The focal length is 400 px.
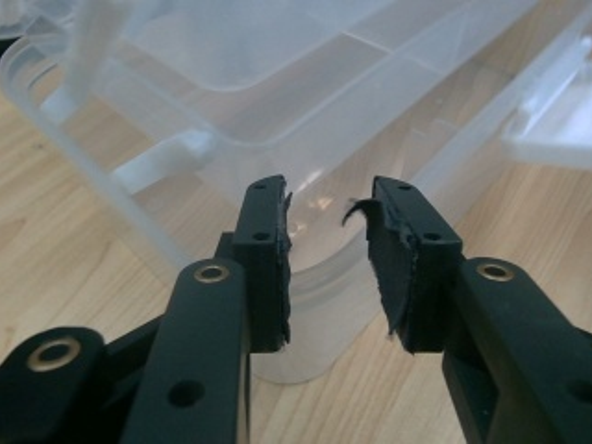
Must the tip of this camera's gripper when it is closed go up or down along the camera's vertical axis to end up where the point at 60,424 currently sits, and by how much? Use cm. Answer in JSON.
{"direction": "down", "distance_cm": 2.3}

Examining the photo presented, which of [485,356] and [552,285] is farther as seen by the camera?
[552,285]

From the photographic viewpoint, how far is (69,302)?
8.55 inches

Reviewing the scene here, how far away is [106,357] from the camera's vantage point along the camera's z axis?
63 millimetres

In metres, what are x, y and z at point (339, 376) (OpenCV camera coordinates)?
(0.021, 0.073, 0.189)

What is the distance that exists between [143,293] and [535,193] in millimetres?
245

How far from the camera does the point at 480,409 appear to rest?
68 mm

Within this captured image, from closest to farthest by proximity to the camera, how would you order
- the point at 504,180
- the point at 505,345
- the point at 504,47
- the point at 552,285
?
1. the point at 505,345
2. the point at 552,285
3. the point at 504,180
4. the point at 504,47

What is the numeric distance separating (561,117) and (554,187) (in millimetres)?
107

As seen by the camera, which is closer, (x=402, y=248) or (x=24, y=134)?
(x=402, y=248)

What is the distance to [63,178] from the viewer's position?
0.276 meters

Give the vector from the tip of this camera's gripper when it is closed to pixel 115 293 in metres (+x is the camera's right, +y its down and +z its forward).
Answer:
(-0.110, 0.037, 0.108)

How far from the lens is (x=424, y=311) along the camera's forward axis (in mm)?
84

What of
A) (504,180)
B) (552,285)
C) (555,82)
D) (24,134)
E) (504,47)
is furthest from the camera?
(504,47)

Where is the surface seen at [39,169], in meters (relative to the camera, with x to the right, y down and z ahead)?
(-0.180, -0.037, 0.283)

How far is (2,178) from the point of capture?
0.278 meters

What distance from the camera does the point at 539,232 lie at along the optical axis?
0.768 feet

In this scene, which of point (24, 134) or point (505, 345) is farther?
point (24, 134)

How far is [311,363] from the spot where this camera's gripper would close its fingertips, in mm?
97

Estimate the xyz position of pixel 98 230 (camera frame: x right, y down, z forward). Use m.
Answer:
(-0.121, 0.005, 0.247)

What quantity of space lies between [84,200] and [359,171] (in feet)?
0.597

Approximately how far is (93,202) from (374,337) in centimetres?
19.4

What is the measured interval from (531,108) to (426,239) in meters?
0.123

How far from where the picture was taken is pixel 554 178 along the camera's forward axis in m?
0.259

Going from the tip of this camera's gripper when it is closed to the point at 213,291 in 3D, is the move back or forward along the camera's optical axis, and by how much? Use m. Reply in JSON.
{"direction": "back", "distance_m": 0.039}

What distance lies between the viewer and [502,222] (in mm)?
239
